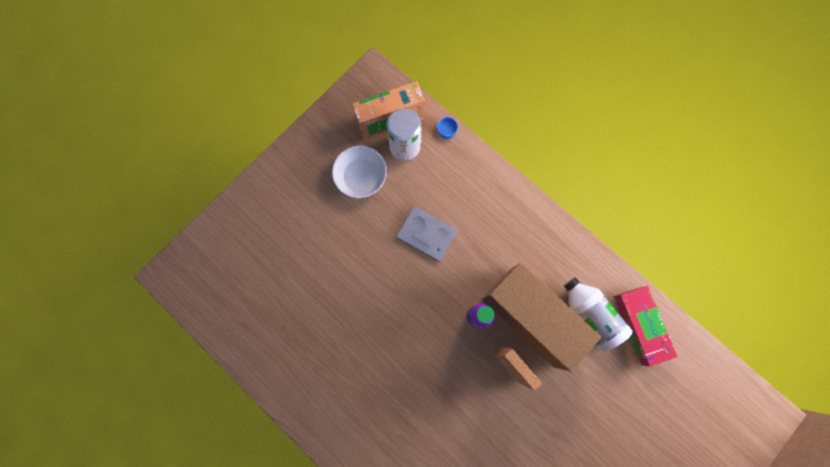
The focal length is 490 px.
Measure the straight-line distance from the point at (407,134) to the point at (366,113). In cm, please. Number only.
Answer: 10.7
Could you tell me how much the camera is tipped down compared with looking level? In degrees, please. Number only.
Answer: 79
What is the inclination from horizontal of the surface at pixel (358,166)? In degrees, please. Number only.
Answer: 1
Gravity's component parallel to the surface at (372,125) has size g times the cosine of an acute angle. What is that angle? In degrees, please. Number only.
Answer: 1
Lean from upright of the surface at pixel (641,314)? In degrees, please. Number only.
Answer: 90
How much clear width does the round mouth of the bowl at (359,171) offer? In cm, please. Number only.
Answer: 10.8
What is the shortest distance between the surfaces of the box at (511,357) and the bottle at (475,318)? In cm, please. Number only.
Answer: 5.1
